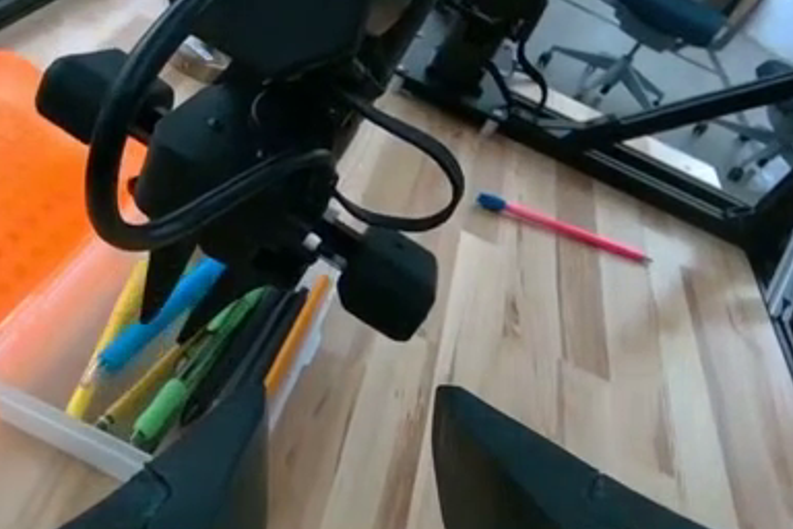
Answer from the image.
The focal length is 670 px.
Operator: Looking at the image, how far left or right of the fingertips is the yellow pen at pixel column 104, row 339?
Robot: 11.5 cm to the left
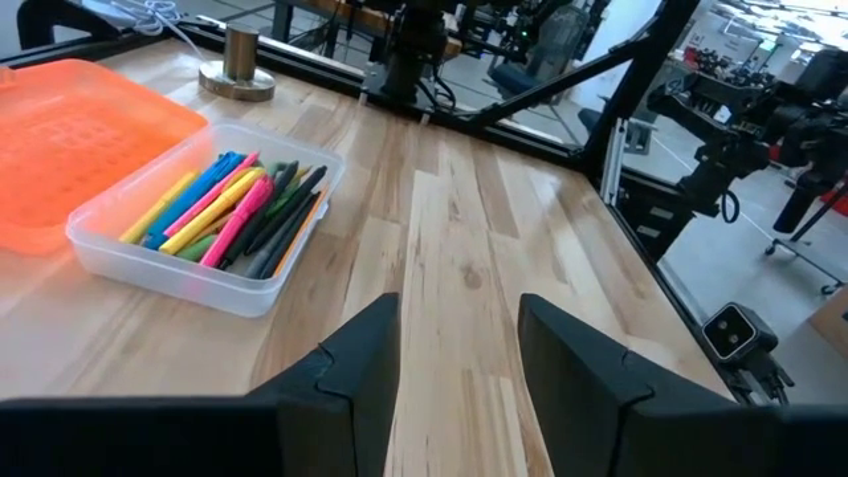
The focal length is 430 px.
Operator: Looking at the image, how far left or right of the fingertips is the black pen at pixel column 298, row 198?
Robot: 12.6 cm to the left
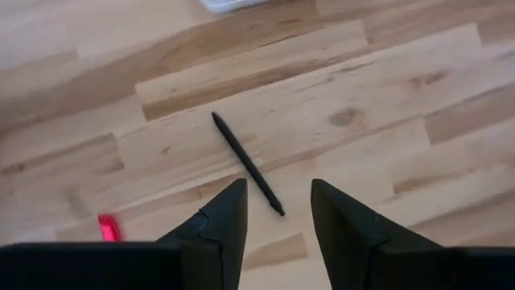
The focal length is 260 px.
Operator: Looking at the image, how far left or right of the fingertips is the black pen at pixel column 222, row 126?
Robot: 5.4 cm to the left
